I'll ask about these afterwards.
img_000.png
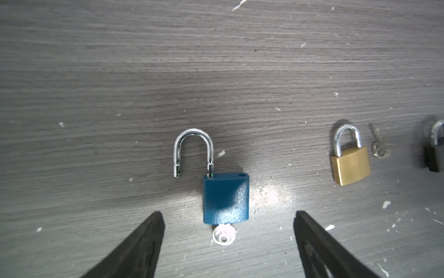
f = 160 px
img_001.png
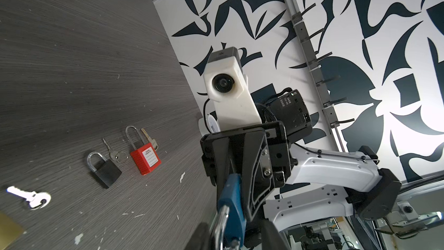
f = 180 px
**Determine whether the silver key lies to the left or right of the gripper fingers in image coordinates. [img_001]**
left

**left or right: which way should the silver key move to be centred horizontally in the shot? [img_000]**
left

